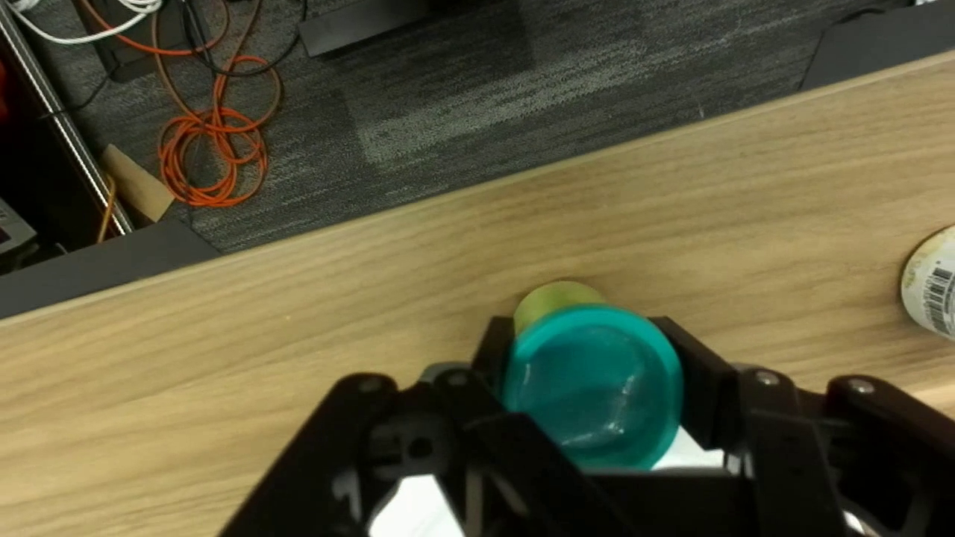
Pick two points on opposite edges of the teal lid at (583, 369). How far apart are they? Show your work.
True size: about 5.0 cm
Edge pixels: (530, 326), (672, 440)
Apparent size = sqrt((672 - 530)^2 + (440 - 326)^2) = 182 px
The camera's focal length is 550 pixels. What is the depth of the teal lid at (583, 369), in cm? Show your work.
Distance = focal length * true size / apparent size = 550 * 5.0 / 182 = 15.1 cm
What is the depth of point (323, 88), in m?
1.217
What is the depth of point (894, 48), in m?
0.976
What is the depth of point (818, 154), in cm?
18.8
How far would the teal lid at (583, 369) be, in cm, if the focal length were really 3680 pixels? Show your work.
Distance = focal length * true size / apparent size = 3680 * 5.0 / 182 = 101.1 cm
